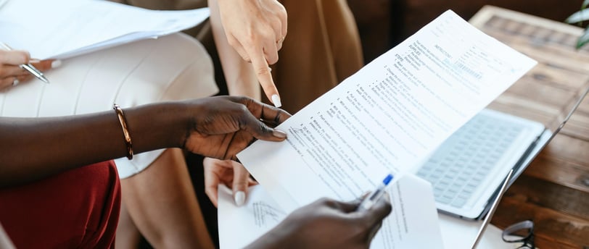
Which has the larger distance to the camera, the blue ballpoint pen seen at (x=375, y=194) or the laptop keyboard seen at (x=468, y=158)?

The laptop keyboard.

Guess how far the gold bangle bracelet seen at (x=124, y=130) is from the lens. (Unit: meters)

It's about 1.127 meters away.

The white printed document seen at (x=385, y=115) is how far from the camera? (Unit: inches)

Roughly 40.7 inches from the viewpoint.

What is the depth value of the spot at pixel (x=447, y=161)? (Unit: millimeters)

1244 millimeters, roughly.

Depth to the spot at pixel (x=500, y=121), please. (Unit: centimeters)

I'd say 130.3 centimeters.

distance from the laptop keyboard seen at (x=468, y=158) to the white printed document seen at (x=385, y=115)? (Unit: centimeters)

Roughly 25.1 centimeters in a straight line.

